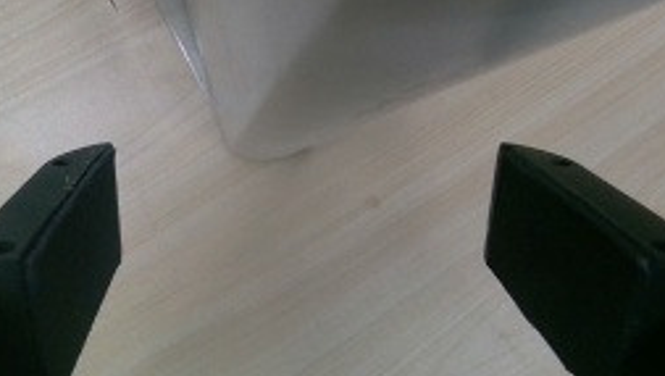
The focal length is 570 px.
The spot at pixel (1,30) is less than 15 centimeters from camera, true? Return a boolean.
false
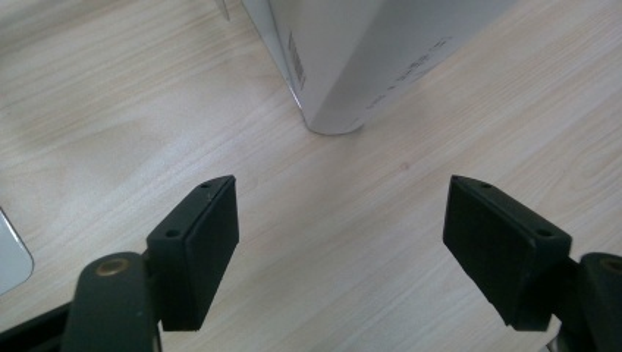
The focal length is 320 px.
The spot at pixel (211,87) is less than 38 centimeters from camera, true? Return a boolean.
true
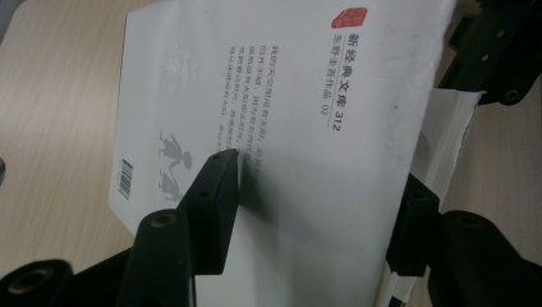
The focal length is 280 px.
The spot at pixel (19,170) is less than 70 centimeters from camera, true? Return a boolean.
true
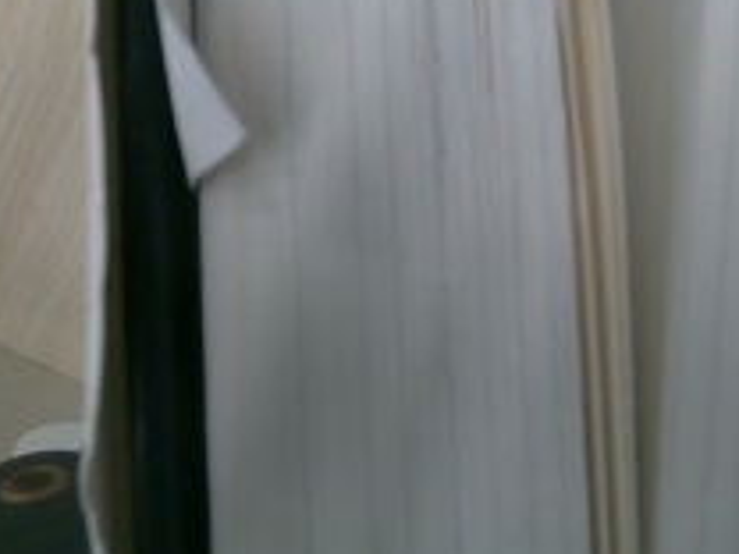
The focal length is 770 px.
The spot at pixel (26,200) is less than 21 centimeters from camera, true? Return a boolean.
false
